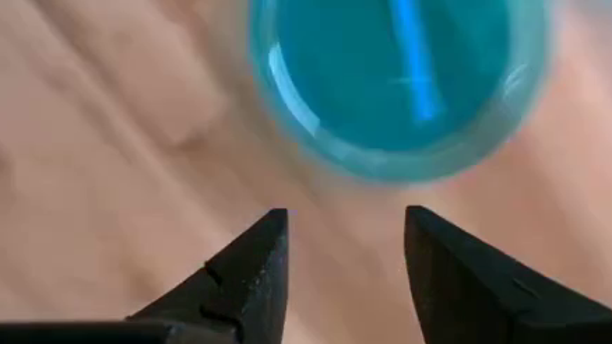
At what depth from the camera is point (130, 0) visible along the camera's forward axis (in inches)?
8.40

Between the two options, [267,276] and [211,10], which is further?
[211,10]

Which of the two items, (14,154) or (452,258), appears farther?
(14,154)

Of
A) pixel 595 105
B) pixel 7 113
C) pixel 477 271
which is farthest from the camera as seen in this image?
pixel 595 105

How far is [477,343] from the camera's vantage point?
0.07 m

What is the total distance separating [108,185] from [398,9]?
0.17m

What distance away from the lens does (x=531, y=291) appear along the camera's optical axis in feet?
0.22

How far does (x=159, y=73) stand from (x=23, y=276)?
12.2 cm

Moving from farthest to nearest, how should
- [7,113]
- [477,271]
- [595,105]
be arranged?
[595,105]
[7,113]
[477,271]

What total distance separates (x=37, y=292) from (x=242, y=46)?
0.16 meters

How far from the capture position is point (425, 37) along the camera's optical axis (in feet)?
0.75

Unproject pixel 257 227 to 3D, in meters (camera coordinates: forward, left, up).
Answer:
(0.092, 0.010, -0.011)

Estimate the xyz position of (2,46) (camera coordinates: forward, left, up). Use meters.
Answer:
(0.210, 0.145, 0.060)

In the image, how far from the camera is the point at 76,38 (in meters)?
0.21

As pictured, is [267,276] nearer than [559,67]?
Yes

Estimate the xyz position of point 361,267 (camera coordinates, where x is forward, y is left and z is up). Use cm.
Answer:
(24.2, -2.9, -5.0)

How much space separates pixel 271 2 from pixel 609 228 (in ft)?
0.73

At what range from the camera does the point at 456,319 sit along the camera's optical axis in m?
0.08

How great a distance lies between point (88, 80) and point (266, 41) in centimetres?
8.8

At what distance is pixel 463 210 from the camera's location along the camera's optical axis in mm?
244

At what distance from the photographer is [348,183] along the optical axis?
0.773 feet

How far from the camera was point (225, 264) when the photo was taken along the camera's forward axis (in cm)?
7.5

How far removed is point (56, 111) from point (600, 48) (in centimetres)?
28.3
